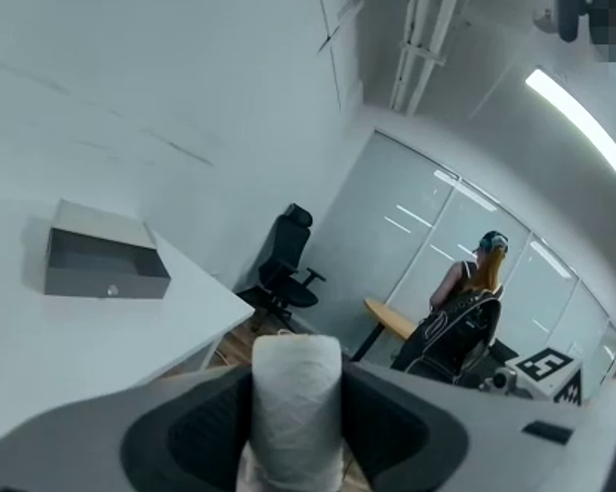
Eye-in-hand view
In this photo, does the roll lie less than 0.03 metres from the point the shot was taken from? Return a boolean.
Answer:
false
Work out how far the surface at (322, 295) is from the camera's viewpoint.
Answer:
~2.66 metres
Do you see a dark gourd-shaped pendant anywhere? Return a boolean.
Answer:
false
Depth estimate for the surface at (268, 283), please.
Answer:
~2.12 metres
